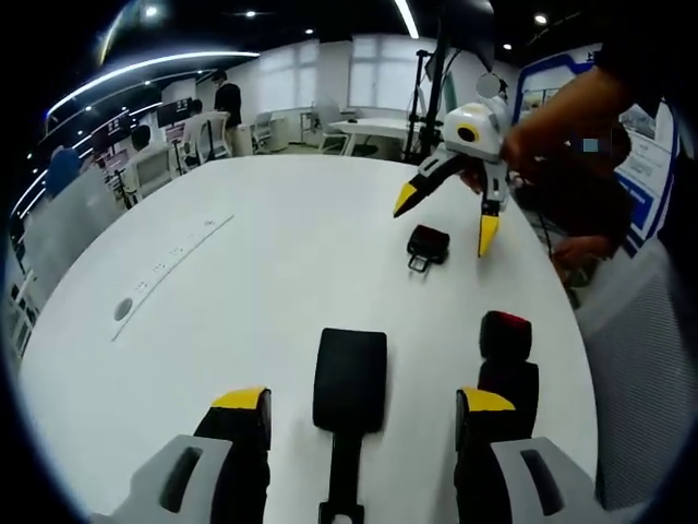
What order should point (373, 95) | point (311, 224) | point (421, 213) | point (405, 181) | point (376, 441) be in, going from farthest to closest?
point (373, 95) > point (405, 181) > point (421, 213) > point (311, 224) > point (376, 441)

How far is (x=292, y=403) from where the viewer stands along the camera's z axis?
0.493ft

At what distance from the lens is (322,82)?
3080 mm

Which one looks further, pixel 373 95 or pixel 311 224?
pixel 373 95

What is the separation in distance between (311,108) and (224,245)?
447.5 centimetres

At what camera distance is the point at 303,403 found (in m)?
0.151

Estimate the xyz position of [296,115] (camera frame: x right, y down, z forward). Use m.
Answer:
(-1.217, -3.131, 3.484)

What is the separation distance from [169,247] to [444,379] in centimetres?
43.0

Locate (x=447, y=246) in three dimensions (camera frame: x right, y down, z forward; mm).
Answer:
(111, -41, 274)

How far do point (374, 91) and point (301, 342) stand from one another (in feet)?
14.592

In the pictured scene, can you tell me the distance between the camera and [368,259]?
0.275 metres

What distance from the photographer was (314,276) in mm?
250

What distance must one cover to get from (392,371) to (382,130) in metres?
1.958

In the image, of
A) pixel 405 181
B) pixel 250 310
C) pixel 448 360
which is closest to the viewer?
pixel 448 360

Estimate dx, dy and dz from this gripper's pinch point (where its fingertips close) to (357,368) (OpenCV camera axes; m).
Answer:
(-0.005, 0.001, 0.032)

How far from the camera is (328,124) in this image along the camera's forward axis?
1.746 metres

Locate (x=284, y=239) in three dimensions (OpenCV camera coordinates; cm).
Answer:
(-10.3, -5.4, 30.1)

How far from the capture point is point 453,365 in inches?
6.98

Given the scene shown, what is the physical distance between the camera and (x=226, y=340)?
0.184m

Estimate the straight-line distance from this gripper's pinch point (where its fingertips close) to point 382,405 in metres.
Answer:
0.033

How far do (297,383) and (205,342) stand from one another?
103mm

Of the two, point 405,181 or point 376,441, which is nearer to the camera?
point 376,441

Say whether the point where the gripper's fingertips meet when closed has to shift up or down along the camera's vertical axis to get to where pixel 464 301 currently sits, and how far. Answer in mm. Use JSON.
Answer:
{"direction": "up", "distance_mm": 34}

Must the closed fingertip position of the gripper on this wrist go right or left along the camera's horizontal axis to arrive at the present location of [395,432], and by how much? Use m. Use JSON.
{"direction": "right", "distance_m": 0.022}

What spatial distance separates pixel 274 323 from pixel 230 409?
131mm

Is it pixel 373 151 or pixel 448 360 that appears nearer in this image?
pixel 448 360

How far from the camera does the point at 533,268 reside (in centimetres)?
28.4
